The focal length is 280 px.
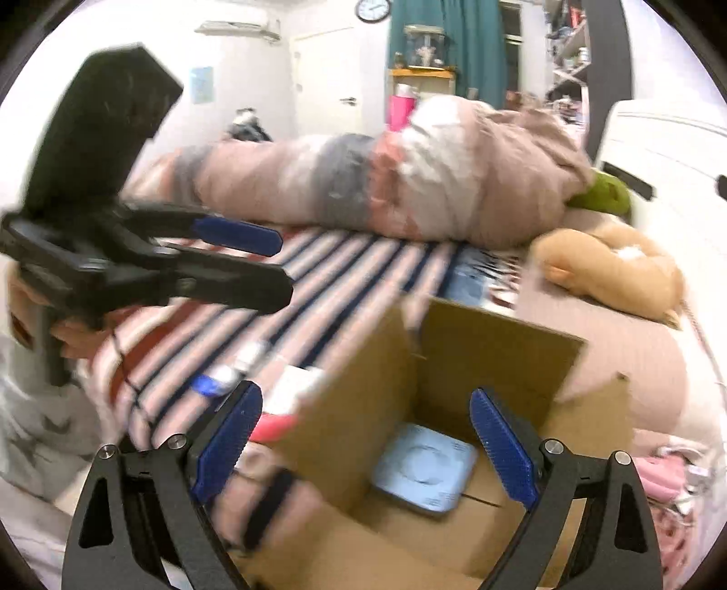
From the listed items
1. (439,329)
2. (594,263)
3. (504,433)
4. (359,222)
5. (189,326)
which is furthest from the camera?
(359,222)

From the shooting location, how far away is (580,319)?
10.92 inches

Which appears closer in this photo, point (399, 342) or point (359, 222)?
point (399, 342)

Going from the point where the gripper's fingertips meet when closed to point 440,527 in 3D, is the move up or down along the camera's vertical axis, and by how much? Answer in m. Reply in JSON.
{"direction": "down", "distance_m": 0.159}

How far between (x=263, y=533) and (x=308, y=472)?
0.135m

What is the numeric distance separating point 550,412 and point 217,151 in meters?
1.003

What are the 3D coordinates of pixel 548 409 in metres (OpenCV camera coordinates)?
(0.153, 0.082, 0.182)

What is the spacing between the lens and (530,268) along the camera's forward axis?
48.8 cm

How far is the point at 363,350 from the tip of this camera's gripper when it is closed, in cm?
5.5

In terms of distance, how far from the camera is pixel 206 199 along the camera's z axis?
746mm

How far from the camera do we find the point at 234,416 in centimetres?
8.4

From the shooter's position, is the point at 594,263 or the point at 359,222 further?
the point at 359,222

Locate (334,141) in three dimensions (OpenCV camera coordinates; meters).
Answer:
(-0.076, -0.449, 0.649)

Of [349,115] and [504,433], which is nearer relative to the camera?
[504,433]

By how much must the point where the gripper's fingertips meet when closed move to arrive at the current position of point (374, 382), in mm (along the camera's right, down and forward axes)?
(7, 17, 70)

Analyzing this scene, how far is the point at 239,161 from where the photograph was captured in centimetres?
67.9

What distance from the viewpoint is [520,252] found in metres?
0.585

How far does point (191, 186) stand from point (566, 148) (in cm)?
106.1

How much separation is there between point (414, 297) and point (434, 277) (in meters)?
0.080

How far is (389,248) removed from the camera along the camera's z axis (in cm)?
63.2

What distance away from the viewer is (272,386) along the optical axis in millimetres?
325

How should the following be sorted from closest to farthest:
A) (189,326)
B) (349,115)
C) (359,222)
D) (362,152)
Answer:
(189,326) → (362,152) → (359,222) → (349,115)

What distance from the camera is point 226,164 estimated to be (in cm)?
68.4

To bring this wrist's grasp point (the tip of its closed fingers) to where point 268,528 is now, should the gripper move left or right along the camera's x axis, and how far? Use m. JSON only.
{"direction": "left", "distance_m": 0.093}

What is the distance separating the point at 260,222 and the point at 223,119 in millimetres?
2335

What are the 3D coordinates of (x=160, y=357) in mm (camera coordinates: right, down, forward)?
(-337, 80, 372)

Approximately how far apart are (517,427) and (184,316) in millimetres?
543
